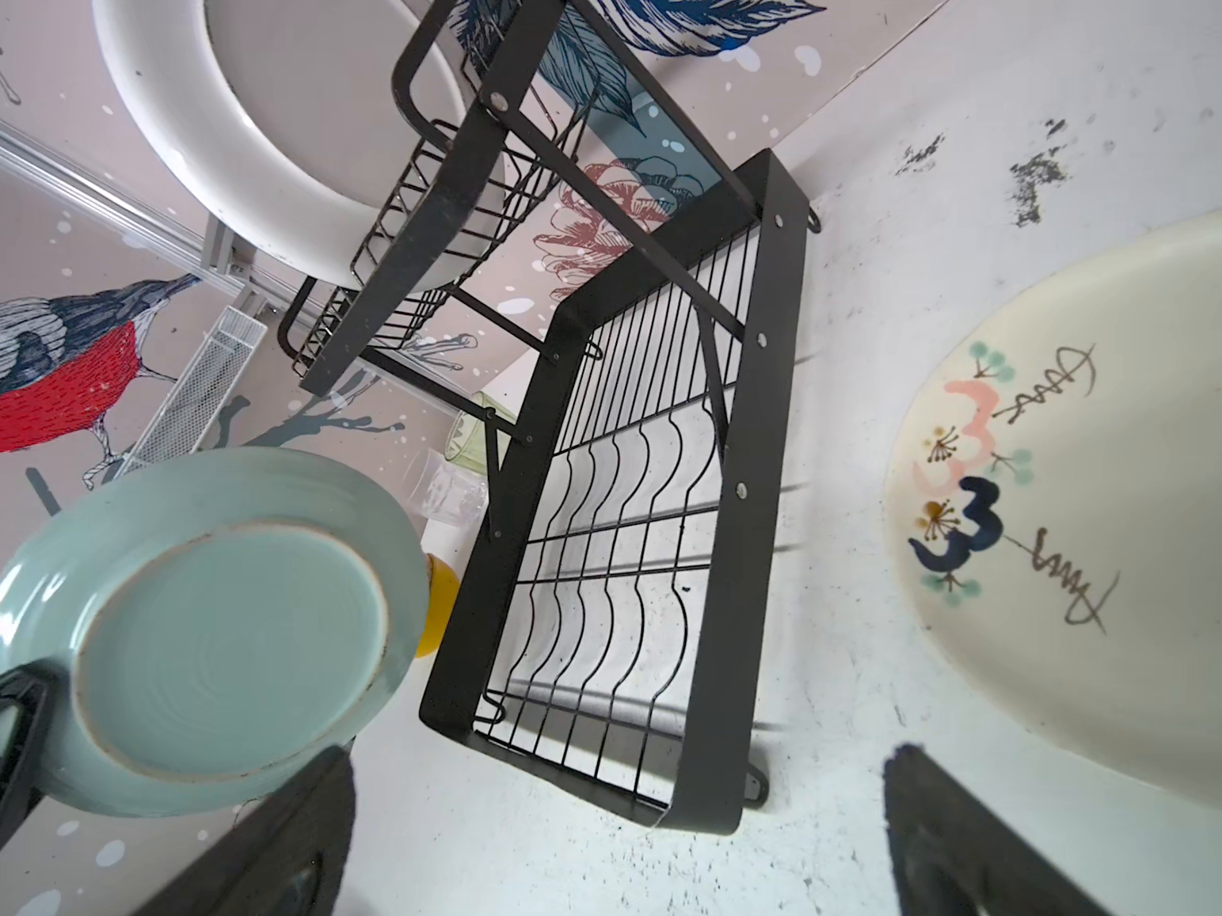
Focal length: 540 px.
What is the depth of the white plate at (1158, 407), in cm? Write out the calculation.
Actual size ≈ 19.4 cm
Edge pixels: (1133, 244), (1133, 775)
Size in pixels = 775 - 244 = 531 px
Distance = focal length * actual size / size in pixels = 540 * 19.4 / 531 = 19.7 cm
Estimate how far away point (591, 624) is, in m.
0.412
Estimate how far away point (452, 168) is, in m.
0.213
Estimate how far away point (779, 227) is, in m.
0.360
